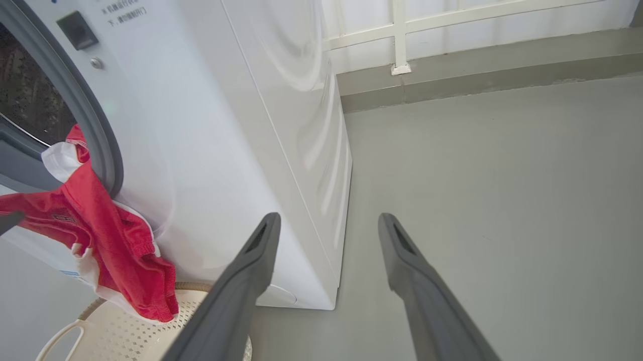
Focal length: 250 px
[INFO] viewer distance to the basket near 116,331: 46 centimeters
[INFO] 3D dist the white rail near 402,35 to the basket near 116,331: 124 centimeters
[INFO] camera proximity the white rail near 402,35 vs the spot at 506,326: the spot at 506,326
